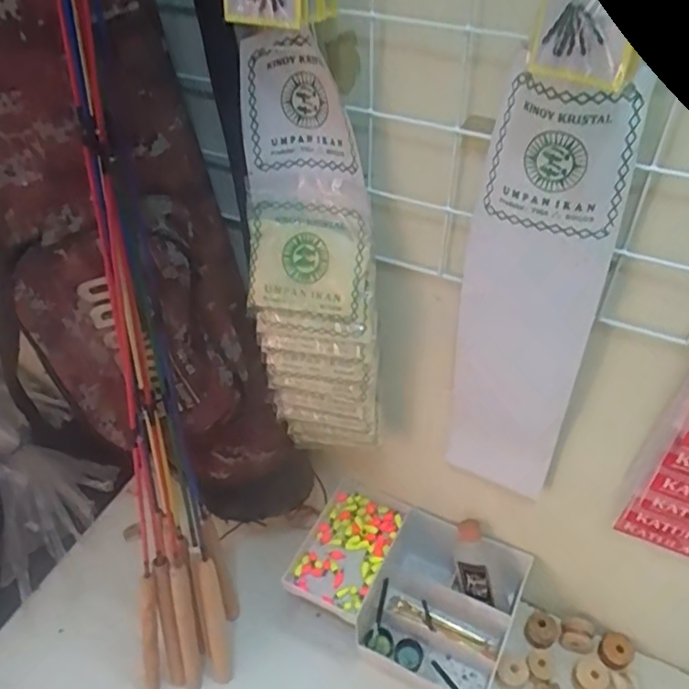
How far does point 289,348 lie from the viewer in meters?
0.52

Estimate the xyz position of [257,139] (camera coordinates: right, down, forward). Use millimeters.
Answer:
(-61, -145, 443)

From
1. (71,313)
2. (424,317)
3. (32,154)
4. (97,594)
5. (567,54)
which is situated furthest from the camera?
(97,594)

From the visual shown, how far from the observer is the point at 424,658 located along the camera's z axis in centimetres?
67.6

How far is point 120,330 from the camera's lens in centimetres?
48.8

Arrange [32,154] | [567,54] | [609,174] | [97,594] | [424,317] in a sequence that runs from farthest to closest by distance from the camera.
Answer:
1. [97,594]
2. [424,317]
3. [32,154]
4. [609,174]
5. [567,54]

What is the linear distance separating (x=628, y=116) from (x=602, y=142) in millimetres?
17

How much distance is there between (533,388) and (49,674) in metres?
0.61

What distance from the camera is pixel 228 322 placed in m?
0.52

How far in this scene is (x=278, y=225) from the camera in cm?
48.0

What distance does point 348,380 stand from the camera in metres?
0.53

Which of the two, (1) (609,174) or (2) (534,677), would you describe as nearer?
(1) (609,174)

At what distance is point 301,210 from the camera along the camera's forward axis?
0.47m

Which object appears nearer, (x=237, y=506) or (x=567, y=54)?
(x=567, y=54)

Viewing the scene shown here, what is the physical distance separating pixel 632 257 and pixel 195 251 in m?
0.30

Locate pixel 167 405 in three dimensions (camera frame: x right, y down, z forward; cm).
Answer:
(-14.6, 5.0, 51.5)

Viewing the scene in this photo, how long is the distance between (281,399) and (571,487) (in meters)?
0.28

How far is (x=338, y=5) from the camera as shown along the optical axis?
36.9 centimetres

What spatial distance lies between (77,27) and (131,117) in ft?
0.20

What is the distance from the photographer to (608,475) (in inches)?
21.44

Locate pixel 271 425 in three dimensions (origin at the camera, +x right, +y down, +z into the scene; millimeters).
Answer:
(-71, 79, 608)

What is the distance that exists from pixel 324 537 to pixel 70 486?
358mm
